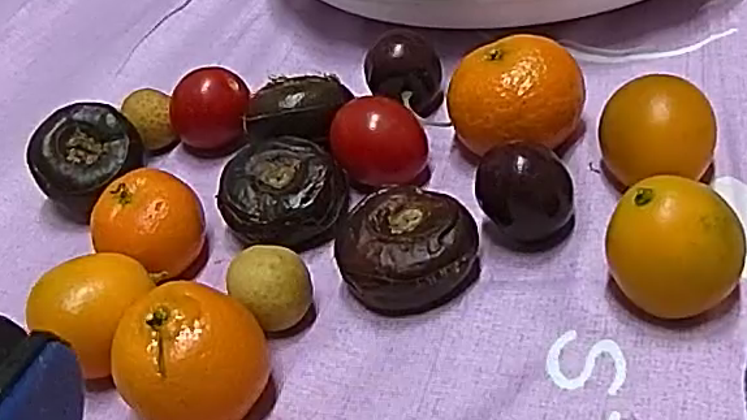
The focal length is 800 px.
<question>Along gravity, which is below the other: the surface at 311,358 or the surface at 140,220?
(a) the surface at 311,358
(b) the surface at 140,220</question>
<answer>a</answer>
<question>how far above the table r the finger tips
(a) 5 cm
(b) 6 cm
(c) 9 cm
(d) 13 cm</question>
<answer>b</answer>
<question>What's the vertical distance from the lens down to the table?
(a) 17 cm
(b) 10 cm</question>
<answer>a</answer>
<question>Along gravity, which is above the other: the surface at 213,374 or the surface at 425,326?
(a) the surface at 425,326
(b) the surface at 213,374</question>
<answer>b</answer>
